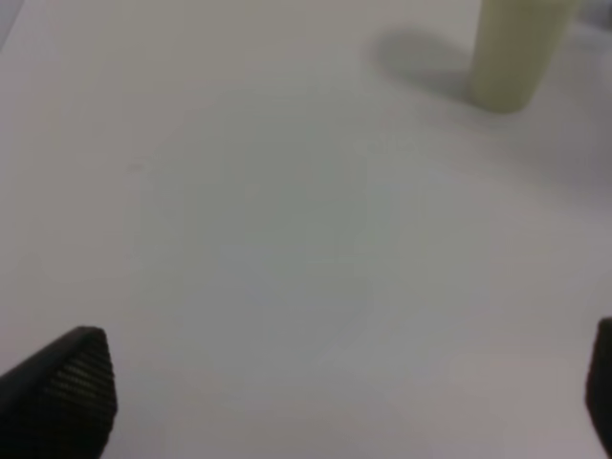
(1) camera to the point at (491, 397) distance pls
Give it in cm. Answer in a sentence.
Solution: I'd say 31.3cm.
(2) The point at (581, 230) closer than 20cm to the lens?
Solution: No
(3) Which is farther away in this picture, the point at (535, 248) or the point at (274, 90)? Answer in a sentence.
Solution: I'd go with the point at (274, 90).
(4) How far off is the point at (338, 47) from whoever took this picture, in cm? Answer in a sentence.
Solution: Its depth is about 48.7cm.
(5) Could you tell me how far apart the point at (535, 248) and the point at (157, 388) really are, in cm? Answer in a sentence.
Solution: The distance is about 24.4cm.
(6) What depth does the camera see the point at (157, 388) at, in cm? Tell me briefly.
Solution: 31.4cm.
